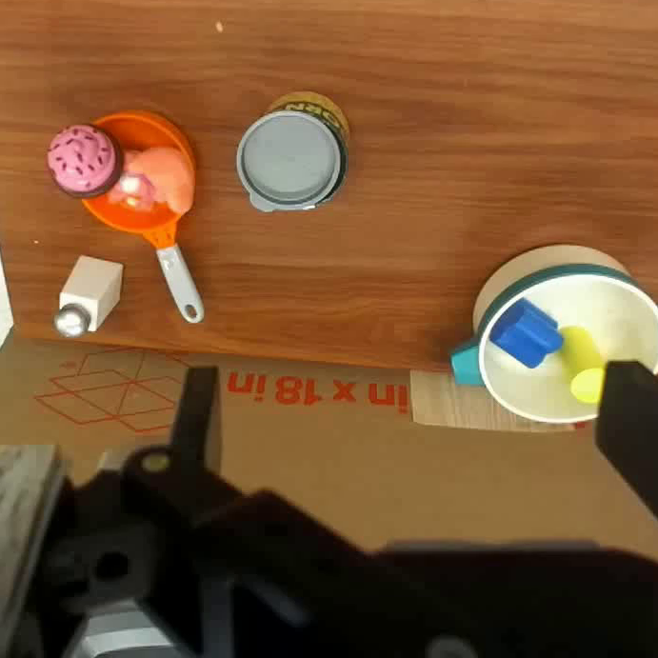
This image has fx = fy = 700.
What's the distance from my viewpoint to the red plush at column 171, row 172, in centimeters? I'd estimate 47.1cm.
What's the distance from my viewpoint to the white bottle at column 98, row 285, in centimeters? I'd estimate 53.1cm.
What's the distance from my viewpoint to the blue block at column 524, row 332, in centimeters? I'd estimate 50.5cm.
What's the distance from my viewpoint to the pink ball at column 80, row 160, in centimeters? I'd estimate 44.4cm.
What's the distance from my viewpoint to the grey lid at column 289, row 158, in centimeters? I'd estimate 44.6cm.
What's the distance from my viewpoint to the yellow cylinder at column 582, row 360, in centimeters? I'd estimate 52.4cm.
